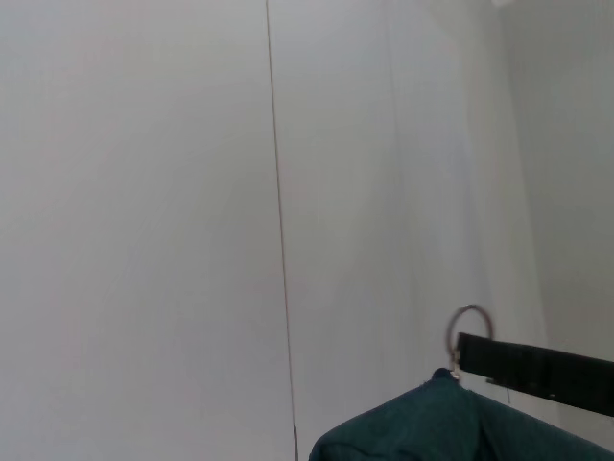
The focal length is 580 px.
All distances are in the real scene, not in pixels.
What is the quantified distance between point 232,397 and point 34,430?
0.708 feet

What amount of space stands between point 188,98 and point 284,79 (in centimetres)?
20.0

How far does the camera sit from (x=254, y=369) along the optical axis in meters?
0.66

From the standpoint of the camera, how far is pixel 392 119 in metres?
1.07

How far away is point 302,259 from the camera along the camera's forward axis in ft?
2.51

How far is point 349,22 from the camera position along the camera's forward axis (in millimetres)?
1010

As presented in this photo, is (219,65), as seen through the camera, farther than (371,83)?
No

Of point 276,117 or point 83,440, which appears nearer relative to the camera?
point 83,440

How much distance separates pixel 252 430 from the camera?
63.7 centimetres

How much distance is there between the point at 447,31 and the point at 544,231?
2.066ft

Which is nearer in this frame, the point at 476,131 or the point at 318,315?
the point at 318,315

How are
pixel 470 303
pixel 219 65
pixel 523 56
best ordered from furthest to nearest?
pixel 523 56 > pixel 470 303 > pixel 219 65

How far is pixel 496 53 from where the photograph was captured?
1.71 meters

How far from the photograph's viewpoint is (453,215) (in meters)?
1.21

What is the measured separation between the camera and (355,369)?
0.81 m

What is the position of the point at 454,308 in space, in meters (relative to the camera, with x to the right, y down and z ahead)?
(0.293, 0.144, 1.118)

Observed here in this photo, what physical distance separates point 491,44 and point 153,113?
134.7cm

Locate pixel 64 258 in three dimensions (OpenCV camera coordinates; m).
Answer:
(-0.201, 0.022, 0.502)

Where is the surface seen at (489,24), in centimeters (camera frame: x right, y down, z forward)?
(54.8, -60.6, 171.0)

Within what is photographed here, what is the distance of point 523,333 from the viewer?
1.41 meters

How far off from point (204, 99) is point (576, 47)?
1.40 metres

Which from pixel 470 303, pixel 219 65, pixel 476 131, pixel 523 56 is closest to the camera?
pixel 219 65

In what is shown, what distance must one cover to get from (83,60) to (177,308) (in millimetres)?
255
